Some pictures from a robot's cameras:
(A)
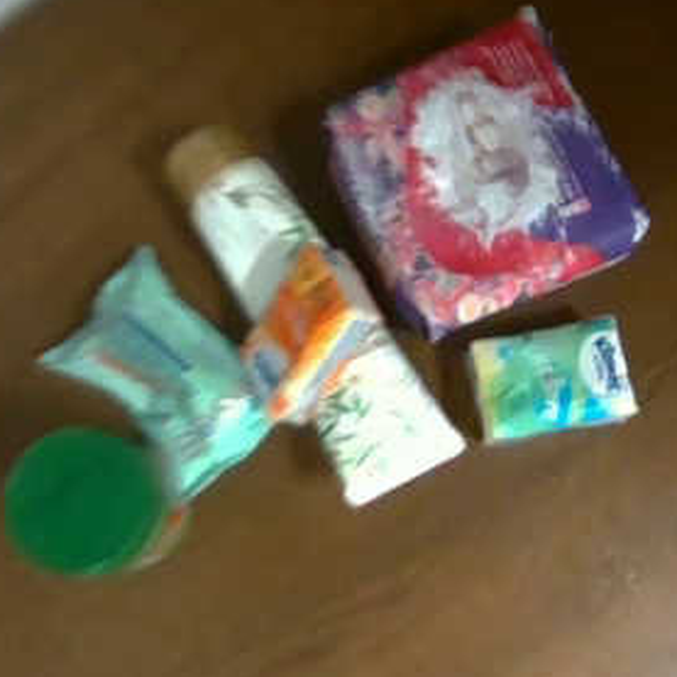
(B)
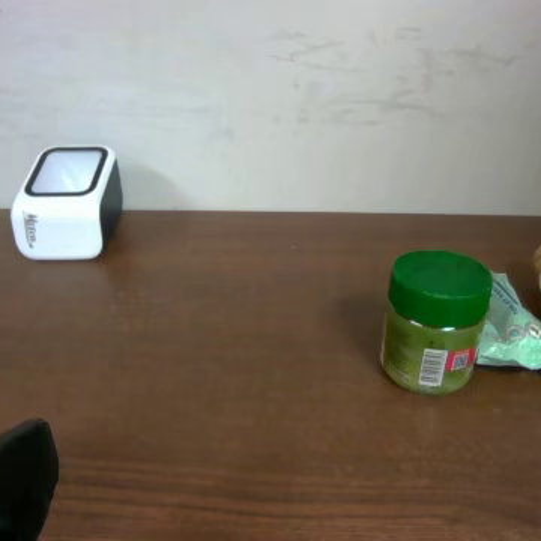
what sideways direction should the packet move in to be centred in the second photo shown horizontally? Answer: Left
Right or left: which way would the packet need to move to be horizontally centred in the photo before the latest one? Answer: Right
